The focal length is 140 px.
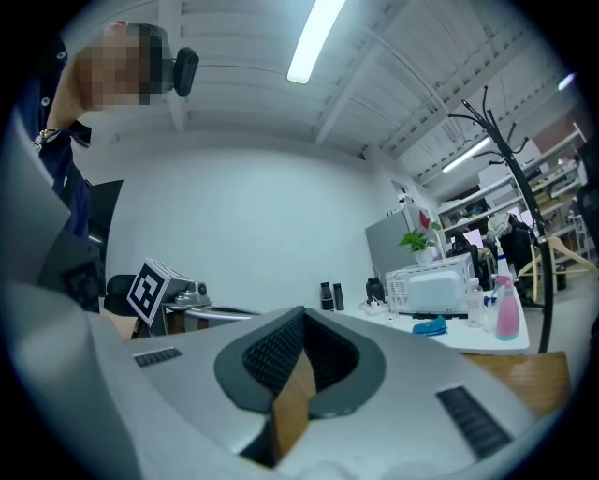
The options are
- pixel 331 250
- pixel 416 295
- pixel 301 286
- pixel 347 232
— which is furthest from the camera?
pixel 347 232

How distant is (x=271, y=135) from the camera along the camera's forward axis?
1.521m

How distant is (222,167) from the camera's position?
3.740 ft

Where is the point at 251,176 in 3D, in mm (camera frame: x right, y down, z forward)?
(-465, -570, 1212)

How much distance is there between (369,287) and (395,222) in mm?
629

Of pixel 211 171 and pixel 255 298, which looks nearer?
pixel 255 298

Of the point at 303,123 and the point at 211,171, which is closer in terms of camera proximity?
the point at 211,171

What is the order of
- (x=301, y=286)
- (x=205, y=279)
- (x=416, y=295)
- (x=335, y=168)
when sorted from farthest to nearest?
(x=335, y=168) > (x=301, y=286) > (x=205, y=279) > (x=416, y=295)

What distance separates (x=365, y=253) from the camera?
1409 mm

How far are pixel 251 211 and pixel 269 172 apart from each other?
18.12 inches

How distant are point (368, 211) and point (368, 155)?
1.094 meters

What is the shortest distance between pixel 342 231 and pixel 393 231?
1.605 feet

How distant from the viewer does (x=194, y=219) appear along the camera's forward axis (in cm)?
93.6

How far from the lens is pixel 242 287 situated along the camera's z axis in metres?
0.932

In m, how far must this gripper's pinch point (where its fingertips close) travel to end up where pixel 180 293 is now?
0.153

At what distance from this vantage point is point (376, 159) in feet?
6.003

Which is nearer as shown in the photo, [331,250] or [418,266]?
[418,266]

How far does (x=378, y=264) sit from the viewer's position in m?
1.332

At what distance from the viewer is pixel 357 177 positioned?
177.0 cm

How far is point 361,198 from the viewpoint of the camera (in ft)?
5.424

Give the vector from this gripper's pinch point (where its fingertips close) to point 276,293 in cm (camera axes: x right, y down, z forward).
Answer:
(-17.7, 35.9, 89.1)

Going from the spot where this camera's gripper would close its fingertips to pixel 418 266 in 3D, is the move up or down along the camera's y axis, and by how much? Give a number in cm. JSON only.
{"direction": "down", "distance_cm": 9.8}

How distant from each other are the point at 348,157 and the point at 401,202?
3.600ft

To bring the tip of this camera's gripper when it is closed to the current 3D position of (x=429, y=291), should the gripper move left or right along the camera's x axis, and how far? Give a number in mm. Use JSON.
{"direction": "right", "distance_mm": 607}

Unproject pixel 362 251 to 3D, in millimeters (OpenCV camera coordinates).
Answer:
(640, 142, 1405)

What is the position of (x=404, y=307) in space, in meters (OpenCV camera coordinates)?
(0.567, 0.383, 0.627)

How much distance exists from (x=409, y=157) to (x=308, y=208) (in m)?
2.563
